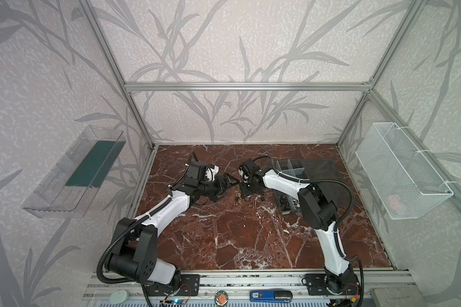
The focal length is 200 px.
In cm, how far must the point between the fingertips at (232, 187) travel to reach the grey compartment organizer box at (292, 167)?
38.3
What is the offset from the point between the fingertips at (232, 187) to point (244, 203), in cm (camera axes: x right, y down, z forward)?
5.5, 10.0, 13.3
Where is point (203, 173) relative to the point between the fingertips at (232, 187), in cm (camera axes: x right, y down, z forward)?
-10.6, -6.7, -13.3
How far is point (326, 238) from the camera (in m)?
0.60
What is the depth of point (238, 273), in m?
0.79
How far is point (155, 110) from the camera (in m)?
1.09
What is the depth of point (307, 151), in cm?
121.3
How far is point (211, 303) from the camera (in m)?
0.72
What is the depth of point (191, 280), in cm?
75.6
